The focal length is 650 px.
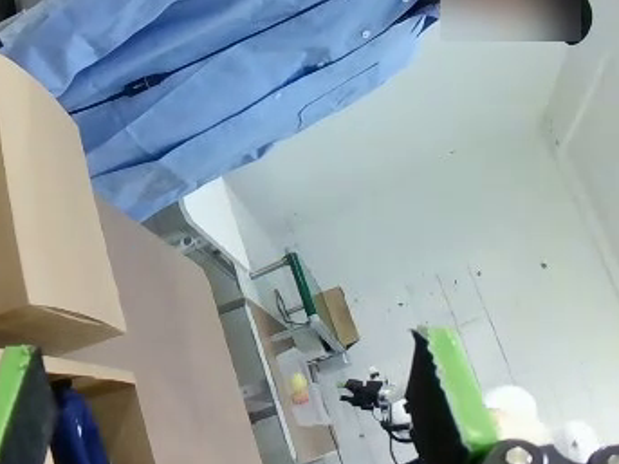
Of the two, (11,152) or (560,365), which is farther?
(560,365)

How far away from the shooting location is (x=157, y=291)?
3.314 ft

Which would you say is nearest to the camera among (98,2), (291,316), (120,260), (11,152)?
(11,152)

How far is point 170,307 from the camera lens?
1049mm

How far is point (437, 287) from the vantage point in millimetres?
3997

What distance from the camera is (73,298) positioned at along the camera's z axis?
1.687ft

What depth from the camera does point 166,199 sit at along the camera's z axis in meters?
1.03

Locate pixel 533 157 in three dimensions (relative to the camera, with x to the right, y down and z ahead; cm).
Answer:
(152.0, -47.1, 424.2)

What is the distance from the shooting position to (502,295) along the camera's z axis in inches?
154.77

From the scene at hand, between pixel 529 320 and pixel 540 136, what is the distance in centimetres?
128.3

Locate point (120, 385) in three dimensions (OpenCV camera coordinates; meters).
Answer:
(-0.169, 0.143, 0.571)

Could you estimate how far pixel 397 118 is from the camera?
12.710ft

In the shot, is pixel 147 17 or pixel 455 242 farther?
pixel 455 242

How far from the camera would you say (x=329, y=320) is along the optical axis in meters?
2.73

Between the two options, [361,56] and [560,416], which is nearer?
[361,56]

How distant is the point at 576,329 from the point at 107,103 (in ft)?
11.75

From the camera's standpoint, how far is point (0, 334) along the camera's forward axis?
491 millimetres

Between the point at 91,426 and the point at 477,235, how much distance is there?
3803mm

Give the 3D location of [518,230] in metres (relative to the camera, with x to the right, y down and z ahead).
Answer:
(1.348, 0.005, 4.077)

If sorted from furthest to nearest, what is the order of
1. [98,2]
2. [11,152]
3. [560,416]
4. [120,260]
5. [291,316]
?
[560,416]
[291,316]
[120,260]
[98,2]
[11,152]

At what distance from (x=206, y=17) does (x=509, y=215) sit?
3.61 metres

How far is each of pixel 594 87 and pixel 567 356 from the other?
62.47 inches

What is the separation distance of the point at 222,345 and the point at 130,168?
19.66 inches
